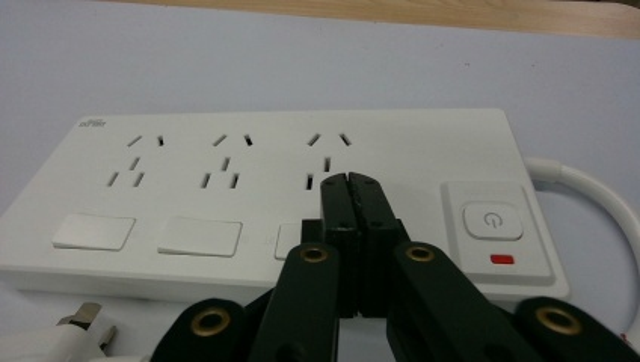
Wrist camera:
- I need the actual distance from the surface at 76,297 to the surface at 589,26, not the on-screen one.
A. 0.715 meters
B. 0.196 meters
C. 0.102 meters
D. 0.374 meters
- D.
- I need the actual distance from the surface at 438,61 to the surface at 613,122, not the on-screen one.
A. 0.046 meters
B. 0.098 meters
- B.
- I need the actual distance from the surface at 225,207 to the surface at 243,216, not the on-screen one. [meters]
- 0.009 meters
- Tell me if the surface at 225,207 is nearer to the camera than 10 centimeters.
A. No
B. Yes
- A.
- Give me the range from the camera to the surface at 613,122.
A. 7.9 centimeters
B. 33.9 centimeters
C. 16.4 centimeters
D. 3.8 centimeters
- C.
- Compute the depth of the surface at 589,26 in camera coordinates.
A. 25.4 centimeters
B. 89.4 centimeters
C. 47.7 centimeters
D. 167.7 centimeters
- A.
